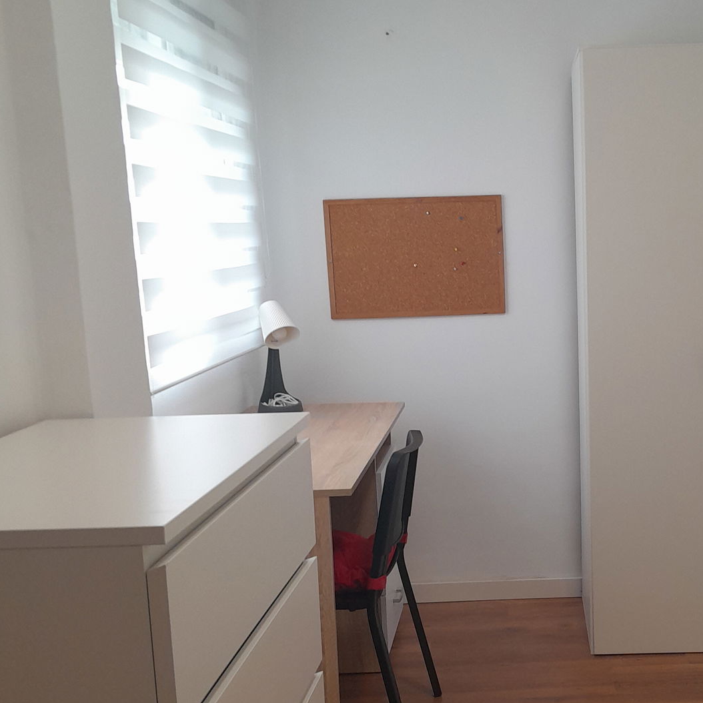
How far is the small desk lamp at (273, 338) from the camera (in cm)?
345.8
